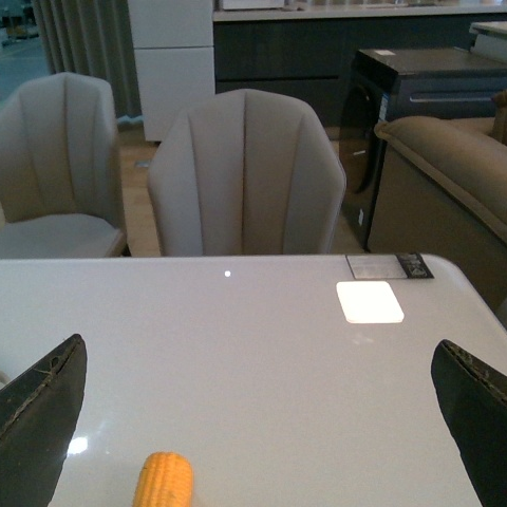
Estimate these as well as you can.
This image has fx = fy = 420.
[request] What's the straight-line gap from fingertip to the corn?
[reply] 32.7 centimeters.
